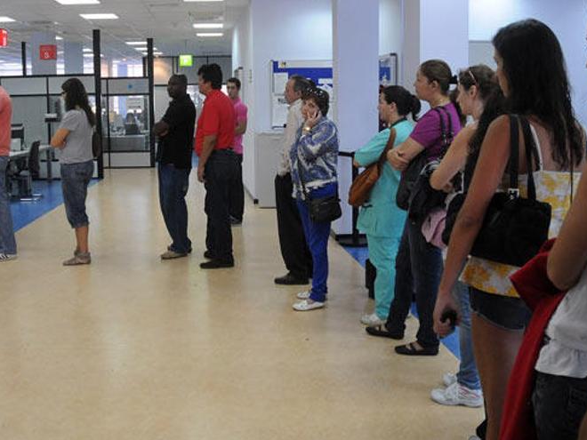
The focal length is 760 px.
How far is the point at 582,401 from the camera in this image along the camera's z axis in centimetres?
130

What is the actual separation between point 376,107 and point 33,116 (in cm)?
956

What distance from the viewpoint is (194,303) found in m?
5.28

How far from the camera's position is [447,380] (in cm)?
358

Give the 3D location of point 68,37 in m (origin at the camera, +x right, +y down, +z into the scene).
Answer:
(-5.30, -4.28, 17.71)

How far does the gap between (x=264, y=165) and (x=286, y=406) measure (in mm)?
6529

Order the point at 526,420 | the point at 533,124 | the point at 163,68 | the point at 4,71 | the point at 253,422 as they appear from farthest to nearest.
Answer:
the point at 4,71, the point at 163,68, the point at 253,422, the point at 533,124, the point at 526,420

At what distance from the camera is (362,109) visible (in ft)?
22.9

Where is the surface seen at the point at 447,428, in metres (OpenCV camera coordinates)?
(0.65, 0.88, 3.20)

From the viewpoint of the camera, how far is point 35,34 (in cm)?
1672

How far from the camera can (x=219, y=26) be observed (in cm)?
1609

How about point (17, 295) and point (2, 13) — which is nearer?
point (17, 295)

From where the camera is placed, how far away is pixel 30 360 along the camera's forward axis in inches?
162

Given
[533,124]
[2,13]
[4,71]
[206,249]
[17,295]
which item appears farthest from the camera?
[4,71]

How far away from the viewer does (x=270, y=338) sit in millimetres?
4479

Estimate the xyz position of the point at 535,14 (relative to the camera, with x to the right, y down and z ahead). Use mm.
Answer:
(2743, -2327, 8657)

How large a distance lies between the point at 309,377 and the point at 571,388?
2594mm

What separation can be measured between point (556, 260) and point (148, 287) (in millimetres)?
4741

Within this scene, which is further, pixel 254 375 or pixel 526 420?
pixel 254 375

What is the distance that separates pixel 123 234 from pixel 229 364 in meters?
4.47

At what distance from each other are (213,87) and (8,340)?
2.84 meters

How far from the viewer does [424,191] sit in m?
3.43

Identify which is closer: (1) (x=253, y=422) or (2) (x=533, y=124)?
(2) (x=533, y=124)
